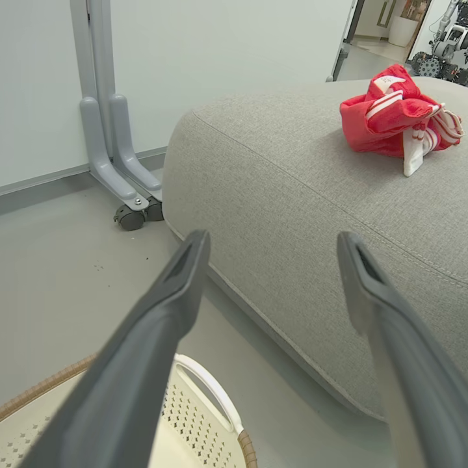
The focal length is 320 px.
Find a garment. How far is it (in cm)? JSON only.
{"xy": [398, 125], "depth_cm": 32.2}
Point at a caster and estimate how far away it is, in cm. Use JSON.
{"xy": [129, 218], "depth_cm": 70.4}
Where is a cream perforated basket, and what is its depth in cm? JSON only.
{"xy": [201, 439], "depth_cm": 39.0}
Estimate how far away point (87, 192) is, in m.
0.794
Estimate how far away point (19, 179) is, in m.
0.658
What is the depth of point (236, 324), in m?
0.590
